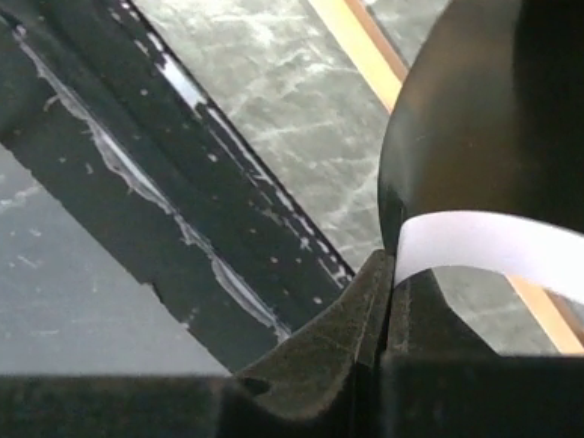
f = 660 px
At what distance from the camera does pixel (133,139) appear (centimeters)? 41.9
Need depth of pixel (116,174) from the camera. Give it in centimeters. 42.6
What is the depth value of pixel (39,259) (centimeters)? 46.4
Between pixel (133,139) and pixel (368,169), what's the distance (centimeters)? 14.3
Which of pixel (341,284) and pixel (263,364) is at the front, depth-wise? pixel (263,364)
Find the distance between pixel (368,169) and the camera. Give it in centimeters. 40.5
Distance of pixel (414,30) from camera < 71 cm? yep
Determine the distance from pixel (263,364) to pixel (414,30). Give it in centimeters. 31.4
